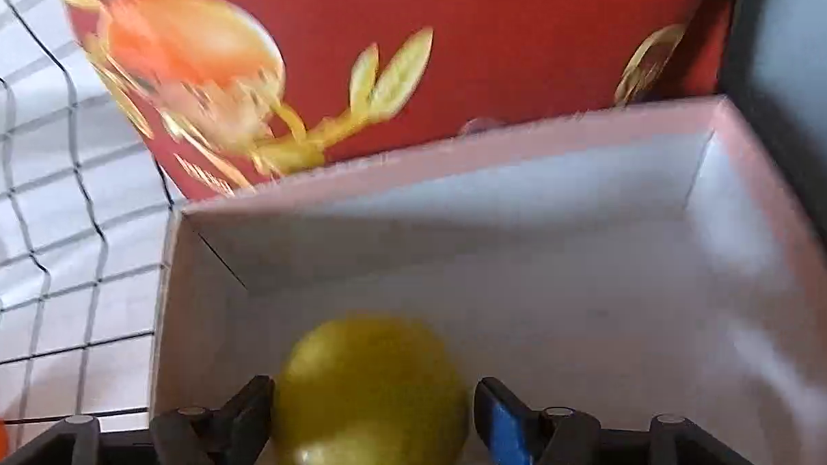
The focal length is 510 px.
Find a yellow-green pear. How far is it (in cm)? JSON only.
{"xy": [371, 420], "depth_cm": 10.6}
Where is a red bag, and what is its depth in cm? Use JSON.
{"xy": [436, 9], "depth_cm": 12.1}
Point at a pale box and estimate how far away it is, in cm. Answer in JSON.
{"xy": [778, 243], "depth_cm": 12.5}
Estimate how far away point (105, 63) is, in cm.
17.6
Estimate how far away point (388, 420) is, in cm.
10.6
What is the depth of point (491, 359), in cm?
18.5
